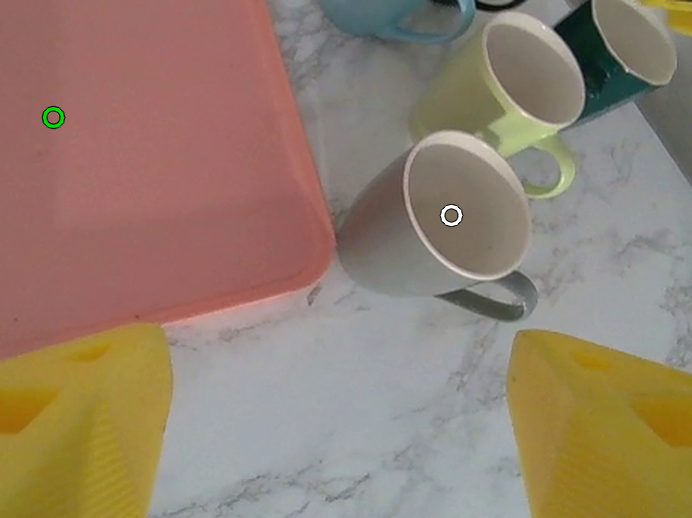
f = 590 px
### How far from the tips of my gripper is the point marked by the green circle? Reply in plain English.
Straight-line range from the fingertips to the point marked by the green circle: 28.4 centimeters.

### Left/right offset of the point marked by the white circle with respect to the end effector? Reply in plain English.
The lateral shift required before the jaws line up with the point marked by the white circle is 6.2 centimeters to the right.

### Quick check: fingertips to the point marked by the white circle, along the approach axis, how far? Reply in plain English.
The remaining forward travel before the fingers are even with the point marked by the white circle is 22.0 centimeters.

